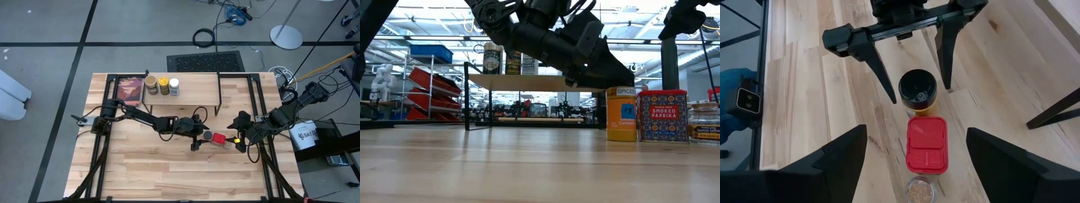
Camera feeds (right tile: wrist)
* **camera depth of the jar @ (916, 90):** 8.3 inches.
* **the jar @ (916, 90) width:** 1.6 inches.
